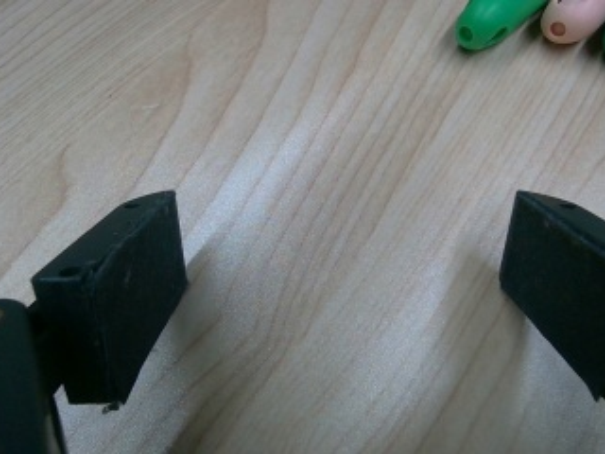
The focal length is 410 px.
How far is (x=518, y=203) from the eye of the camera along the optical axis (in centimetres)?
8.1

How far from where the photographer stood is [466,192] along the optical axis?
109 mm

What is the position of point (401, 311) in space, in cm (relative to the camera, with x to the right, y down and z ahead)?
(2.3, 2.0, 9.6)

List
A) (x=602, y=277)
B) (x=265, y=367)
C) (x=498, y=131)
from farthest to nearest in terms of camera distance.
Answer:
(x=498, y=131) → (x=265, y=367) → (x=602, y=277)

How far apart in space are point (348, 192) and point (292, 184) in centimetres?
1.5

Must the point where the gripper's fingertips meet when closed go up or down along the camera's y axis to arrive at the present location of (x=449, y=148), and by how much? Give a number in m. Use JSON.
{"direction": "up", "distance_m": 0.024}

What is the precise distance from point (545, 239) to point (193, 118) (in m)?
0.096

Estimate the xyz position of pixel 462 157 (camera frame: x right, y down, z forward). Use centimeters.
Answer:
(4.5, -1.9, 11.4)

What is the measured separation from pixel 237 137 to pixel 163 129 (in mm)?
22

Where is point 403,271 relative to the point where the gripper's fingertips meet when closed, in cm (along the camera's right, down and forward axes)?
(1.1, 0.9, -1.1)

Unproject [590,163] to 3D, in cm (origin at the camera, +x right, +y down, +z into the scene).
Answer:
(8.1, -1.8, 11.2)

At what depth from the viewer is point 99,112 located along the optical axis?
0.123 m

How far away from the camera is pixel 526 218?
79 millimetres

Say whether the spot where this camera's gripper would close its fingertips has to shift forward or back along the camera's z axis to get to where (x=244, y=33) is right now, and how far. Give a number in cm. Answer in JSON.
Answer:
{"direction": "forward", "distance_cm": 2.4}

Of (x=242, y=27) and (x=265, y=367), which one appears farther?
(x=242, y=27)

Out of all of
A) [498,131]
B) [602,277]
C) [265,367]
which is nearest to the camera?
[602,277]

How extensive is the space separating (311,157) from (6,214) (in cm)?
8.1

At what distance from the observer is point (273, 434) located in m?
0.086

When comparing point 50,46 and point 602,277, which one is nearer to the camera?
point 602,277

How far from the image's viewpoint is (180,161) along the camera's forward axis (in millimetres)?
115

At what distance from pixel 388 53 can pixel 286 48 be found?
0.033 m

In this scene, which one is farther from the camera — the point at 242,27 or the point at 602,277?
the point at 242,27

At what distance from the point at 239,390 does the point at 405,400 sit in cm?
3.6

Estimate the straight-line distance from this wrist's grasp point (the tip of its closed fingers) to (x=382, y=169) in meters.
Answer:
0.020

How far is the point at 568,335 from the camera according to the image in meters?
0.065

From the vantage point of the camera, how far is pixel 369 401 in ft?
0.289

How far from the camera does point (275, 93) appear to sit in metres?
0.124
